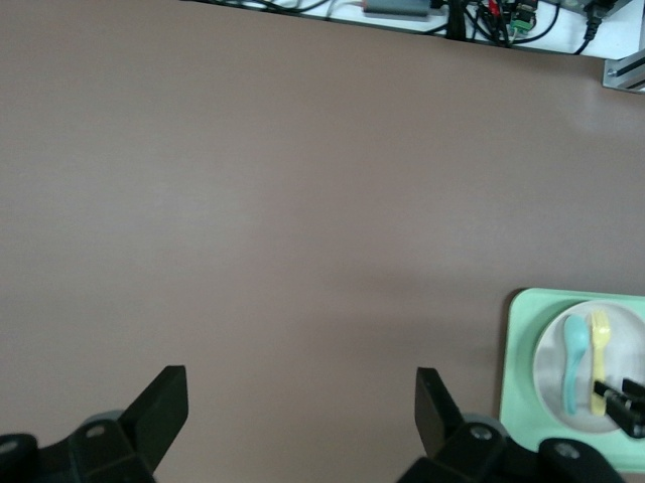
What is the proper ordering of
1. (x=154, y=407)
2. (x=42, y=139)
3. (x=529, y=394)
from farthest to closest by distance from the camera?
(x=529, y=394) > (x=42, y=139) > (x=154, y=407)

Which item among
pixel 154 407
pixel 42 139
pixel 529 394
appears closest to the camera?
pixel 154 407

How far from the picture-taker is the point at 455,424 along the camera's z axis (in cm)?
11.3

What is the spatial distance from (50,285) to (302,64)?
1.519 feet

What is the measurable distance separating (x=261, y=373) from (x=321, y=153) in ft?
1.063

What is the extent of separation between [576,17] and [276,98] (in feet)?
1.559

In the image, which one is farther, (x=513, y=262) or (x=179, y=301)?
(x=513, y=262)

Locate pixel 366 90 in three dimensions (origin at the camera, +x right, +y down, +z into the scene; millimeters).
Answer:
(59, -226, 564)

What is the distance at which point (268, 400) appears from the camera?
55.0cm

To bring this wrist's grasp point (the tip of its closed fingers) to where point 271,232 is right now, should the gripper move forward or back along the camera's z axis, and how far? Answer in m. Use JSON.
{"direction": "forward", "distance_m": 0.387}

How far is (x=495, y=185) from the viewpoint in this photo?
580 mm

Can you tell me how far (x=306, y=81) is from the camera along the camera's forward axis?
0.556 metres

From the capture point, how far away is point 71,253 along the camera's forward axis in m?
0.527

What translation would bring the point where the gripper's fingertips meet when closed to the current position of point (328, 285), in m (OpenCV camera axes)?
(0.014, -0.006, 0.394)

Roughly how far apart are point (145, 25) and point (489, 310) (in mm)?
637

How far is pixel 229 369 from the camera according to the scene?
545mm

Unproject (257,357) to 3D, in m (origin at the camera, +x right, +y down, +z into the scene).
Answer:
(-0.096, 0.158, 0.548)

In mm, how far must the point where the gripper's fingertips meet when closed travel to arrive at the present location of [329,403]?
426

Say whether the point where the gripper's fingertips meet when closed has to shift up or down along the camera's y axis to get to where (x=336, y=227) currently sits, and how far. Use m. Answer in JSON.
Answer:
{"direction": "up", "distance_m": 0.088}

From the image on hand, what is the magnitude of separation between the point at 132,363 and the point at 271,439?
0.220 meters

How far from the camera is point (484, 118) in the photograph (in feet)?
1.900

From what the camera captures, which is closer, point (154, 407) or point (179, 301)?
point (154, 407)

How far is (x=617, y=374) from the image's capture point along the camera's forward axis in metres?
0.577

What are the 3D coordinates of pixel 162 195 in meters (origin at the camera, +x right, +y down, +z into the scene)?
(-0.225, -0.069, 0.538)

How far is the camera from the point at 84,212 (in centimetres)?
52.9

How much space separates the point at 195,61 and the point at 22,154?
26.4 cm
